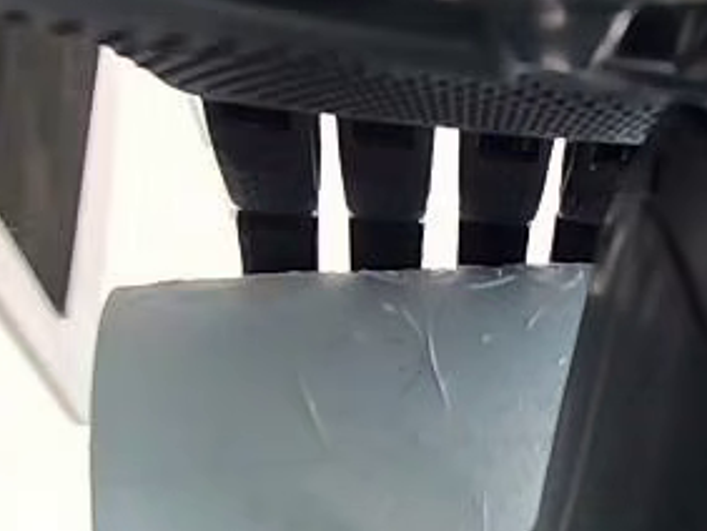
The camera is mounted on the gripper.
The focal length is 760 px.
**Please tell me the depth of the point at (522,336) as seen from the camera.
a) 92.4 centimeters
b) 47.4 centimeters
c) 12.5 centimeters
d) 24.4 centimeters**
c

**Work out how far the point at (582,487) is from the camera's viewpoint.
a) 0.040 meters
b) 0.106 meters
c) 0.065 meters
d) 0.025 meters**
c

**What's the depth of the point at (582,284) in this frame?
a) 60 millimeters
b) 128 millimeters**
b

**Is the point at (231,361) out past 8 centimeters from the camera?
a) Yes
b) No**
a

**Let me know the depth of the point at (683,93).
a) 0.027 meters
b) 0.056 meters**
b

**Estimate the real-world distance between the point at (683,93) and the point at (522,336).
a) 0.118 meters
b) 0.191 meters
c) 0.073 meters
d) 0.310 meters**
c

